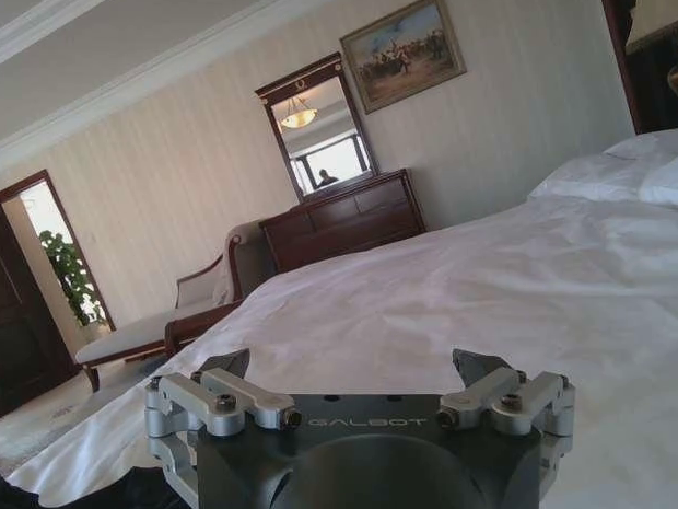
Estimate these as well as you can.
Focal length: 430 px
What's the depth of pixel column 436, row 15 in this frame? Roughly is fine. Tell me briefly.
Pixel column 436, row 15 sits about 3.1m away.
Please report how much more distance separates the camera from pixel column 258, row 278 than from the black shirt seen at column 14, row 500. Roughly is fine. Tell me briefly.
My estimate is 2.9m.
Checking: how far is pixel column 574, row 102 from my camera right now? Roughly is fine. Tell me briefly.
It's 3.0m away.
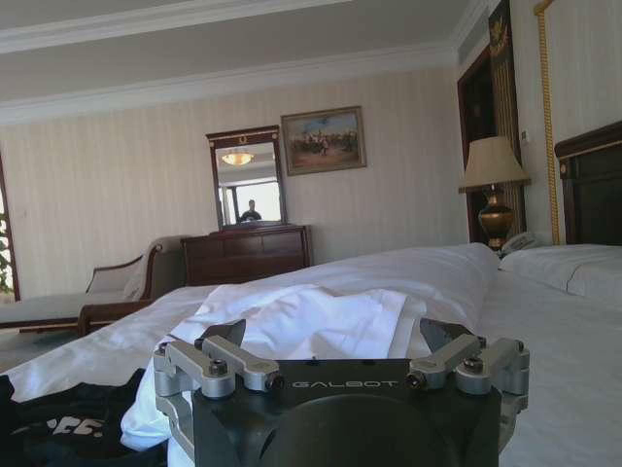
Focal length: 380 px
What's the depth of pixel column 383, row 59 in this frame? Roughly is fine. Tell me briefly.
Pixel column 383, row 59 sits about 3.7m away.
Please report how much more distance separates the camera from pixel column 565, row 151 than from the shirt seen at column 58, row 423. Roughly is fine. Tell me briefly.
My estimate is 1.3m.
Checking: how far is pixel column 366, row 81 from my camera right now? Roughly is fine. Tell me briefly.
It's 3.7m away.
